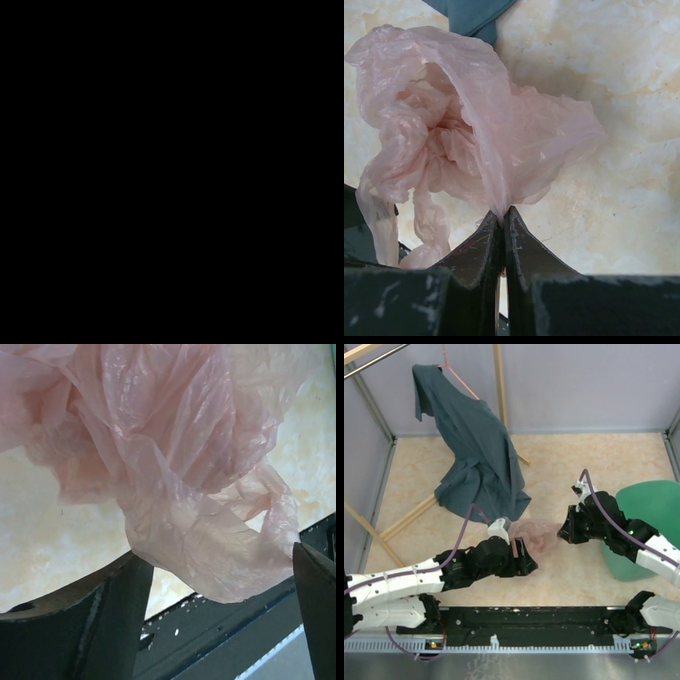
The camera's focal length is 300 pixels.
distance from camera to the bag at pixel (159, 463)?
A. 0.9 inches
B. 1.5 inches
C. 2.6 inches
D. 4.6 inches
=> D
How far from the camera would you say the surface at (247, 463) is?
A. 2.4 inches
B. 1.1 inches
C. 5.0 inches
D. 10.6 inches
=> C
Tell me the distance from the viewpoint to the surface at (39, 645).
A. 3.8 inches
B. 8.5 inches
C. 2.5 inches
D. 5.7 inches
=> C
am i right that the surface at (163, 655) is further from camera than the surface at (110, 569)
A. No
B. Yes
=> B
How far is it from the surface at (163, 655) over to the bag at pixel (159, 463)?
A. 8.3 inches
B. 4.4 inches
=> A
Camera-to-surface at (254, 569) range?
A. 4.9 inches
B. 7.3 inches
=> A
